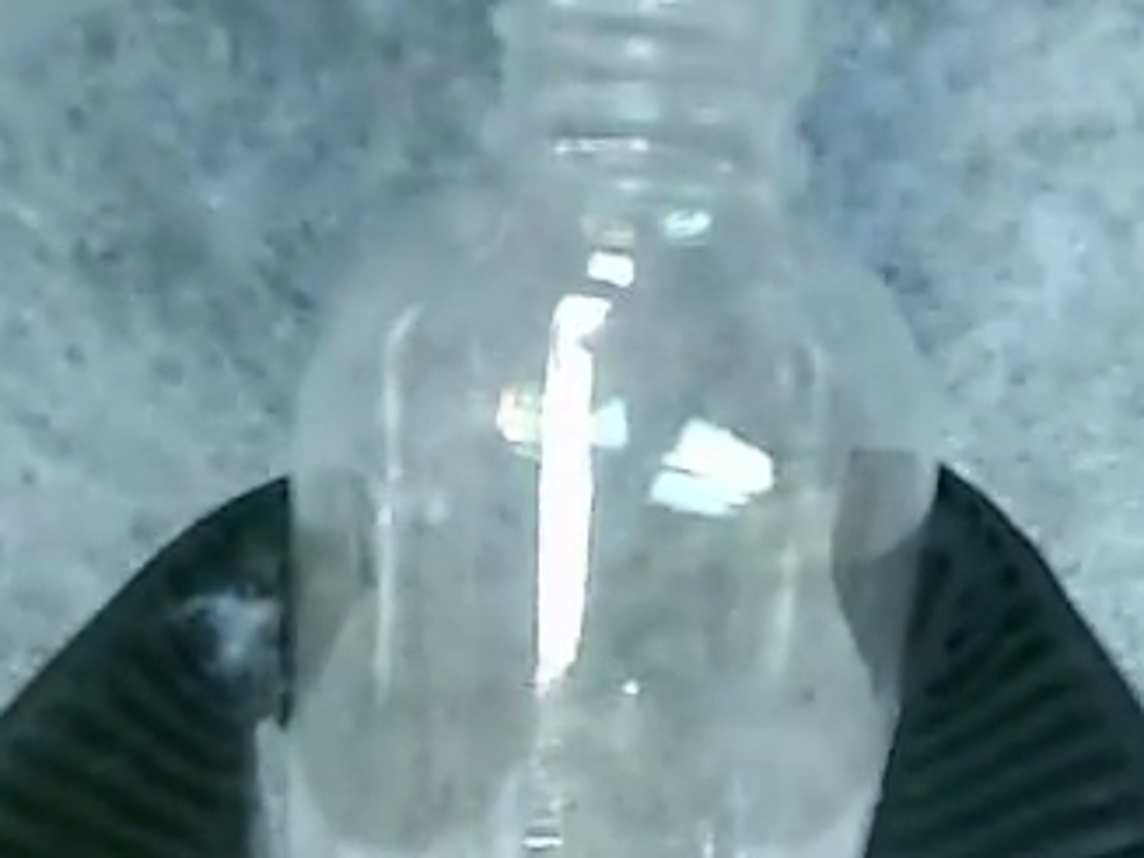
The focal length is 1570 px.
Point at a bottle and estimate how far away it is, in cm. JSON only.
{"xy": [617, 464], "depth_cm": 11.2}
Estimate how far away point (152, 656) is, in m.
0.098
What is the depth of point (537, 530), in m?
0.113
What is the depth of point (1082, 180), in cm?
11.3
